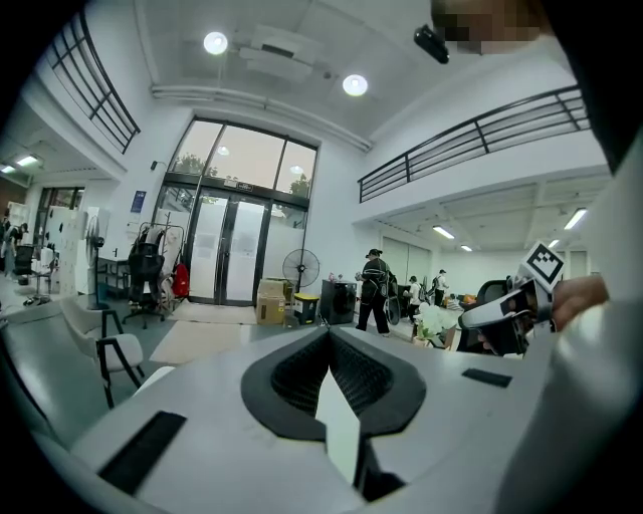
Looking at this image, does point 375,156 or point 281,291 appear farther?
point 375,156

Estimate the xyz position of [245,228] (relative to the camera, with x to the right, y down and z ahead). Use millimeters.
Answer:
(-1709, -561, 3018)

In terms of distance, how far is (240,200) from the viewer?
2963mm

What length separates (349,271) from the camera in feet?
12.590

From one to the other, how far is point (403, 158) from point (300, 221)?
2745 millimetres

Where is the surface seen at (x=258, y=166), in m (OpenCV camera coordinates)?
(-1.574, -2.095, 3.128)

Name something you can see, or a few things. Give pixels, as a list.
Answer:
- paper (339,422)

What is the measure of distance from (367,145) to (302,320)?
478.5cm

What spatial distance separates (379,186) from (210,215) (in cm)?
385.1

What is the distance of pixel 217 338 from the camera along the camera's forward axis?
1.598m

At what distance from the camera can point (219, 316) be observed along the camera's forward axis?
2.211 m

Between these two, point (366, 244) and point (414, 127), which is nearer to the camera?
point (414, 127)

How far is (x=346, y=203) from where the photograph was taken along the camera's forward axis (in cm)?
383.9

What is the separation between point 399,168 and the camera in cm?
283.5

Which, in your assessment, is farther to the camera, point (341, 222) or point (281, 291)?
point (341, 222)

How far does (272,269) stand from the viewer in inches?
128.85

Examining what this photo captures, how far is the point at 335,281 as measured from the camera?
9.624 feet

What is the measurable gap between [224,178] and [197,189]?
2.071ft
